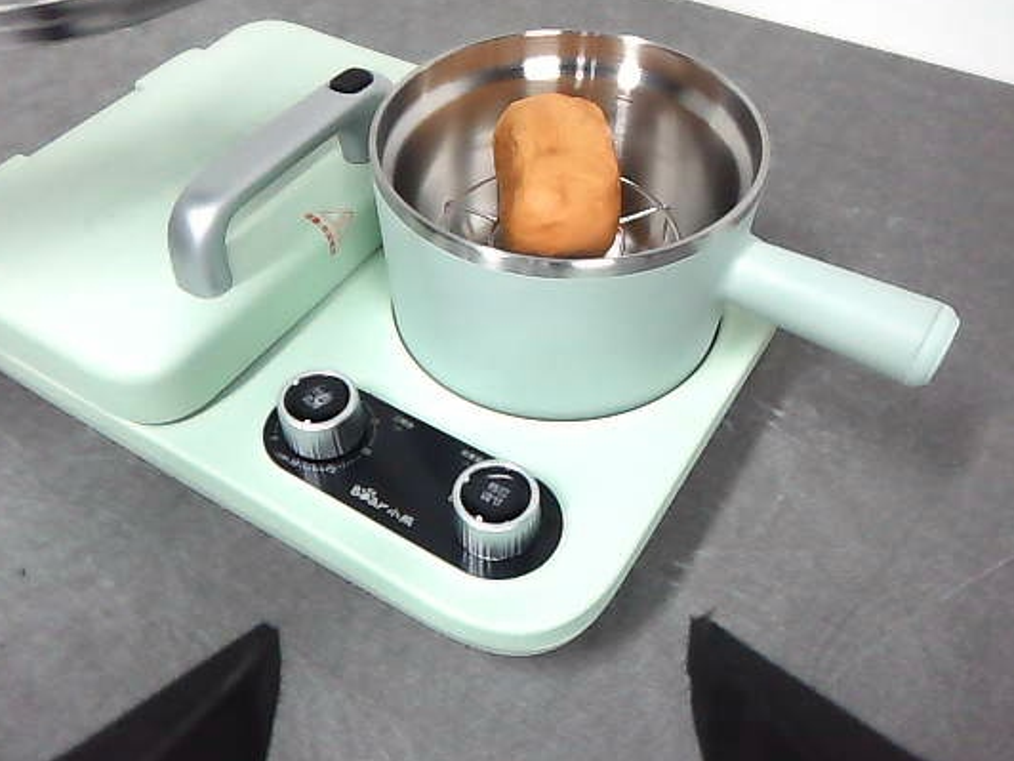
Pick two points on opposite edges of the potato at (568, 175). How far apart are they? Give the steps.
Real span ≈ 5.1 cm
Opposite edges: (496, 175), (620, 175)
Span in pixels = 620 − 496 = 124 px
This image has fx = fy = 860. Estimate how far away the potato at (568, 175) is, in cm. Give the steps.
Distance = focal length × real span / span in pixels = 860 × 5.1 / 124 = 35.4 cm
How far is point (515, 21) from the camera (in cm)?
68.4
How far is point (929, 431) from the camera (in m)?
0.425
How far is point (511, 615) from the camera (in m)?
0.308
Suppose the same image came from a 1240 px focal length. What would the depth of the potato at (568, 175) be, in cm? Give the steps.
Distance = focal length × real span / span in pixels = 1240 × 5.1 / 124 = 51.0 cm
